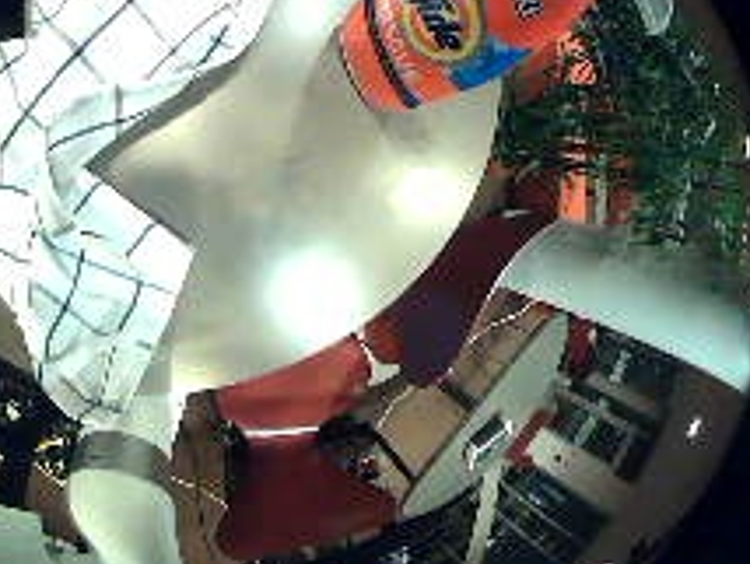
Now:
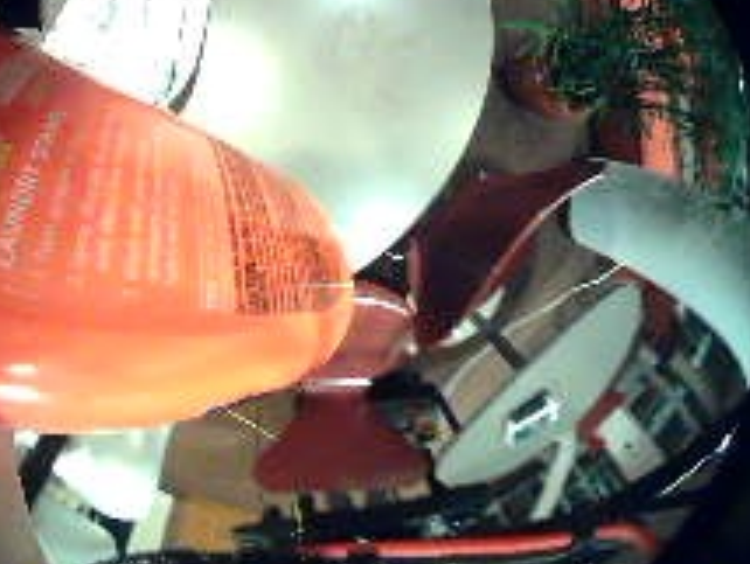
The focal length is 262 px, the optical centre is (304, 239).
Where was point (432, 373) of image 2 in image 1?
[365, 412]
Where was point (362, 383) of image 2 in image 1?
[309, 430]
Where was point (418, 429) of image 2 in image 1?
[361, 467]
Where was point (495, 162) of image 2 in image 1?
hidden
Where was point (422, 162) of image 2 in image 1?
[445, 204]
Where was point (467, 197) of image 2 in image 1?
hidden
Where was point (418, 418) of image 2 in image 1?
[360, 457]
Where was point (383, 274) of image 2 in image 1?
hidden
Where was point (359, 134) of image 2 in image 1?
[403, 168]
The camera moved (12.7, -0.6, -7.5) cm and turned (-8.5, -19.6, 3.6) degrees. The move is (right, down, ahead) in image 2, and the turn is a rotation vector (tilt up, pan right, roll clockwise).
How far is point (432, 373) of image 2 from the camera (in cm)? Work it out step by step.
Match in image 1: (365, 412)
Lens distortion: too large to triangulate
Depth ≈ 176.7 cm
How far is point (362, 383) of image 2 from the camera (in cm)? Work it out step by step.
Match in image 1: (309, 430)
Lens distortion: too large to triangulate
Depth ≈ 96.2 cm
